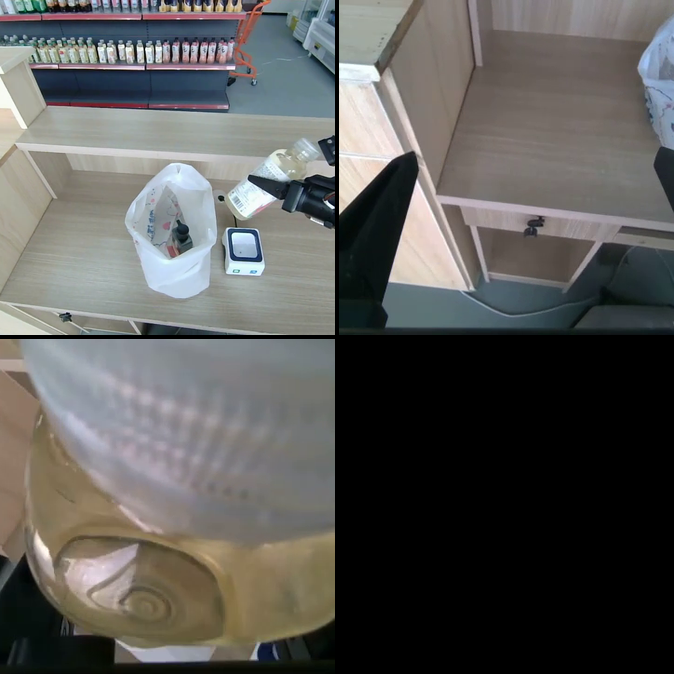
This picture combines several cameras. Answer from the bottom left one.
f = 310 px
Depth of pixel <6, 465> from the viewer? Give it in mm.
625 millimeters.
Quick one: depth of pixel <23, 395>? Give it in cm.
59.5 centimeters.
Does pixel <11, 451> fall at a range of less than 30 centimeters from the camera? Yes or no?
No.
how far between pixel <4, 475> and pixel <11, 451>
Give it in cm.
5.5 centimeters.
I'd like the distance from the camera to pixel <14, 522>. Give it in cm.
67.6 centimeters.
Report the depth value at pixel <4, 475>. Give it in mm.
629 millimeters.
